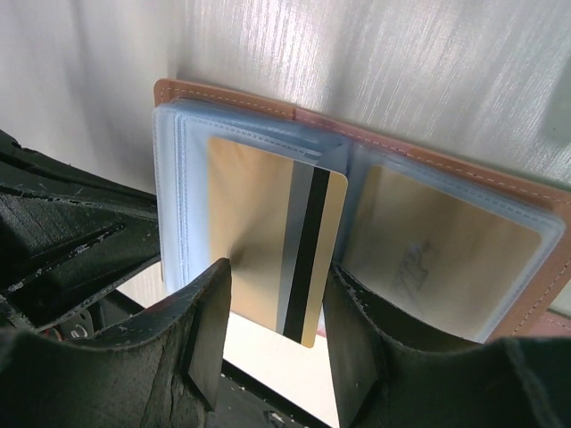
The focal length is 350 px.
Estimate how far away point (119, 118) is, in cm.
17.3
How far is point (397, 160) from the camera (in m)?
0.116
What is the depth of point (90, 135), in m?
0.189
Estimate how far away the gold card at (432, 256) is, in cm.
11.7
